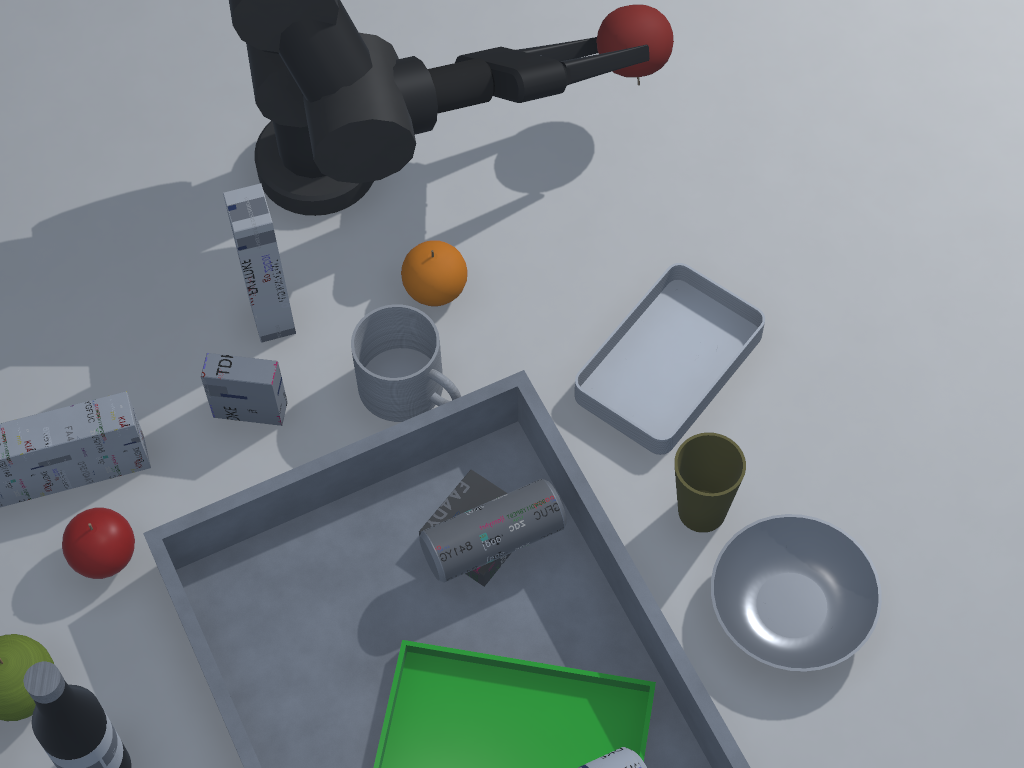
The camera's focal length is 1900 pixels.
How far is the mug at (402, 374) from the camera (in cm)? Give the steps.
Real span ≈ 11.3 cm
Endpoints: (379, 308), (416, 414)
Apparent span = √((416 - 379)² + (414 - 308)²) = 112 px
Distance = focal length × real span / apparent span = 1900 × 11.3 / 112 = 191.7 cm
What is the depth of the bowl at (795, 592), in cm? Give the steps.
Real span ≈ 15.9 cm
Endpoints: (711, 592), (880, 592)
Apparent span = 880 - 711 = 169 px
Distance = focal length × real span / apparent span = 1900 × 15.9 / 169 = 178.8 cm
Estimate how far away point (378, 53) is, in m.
1.854
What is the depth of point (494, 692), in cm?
177.6
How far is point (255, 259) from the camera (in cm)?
184.5
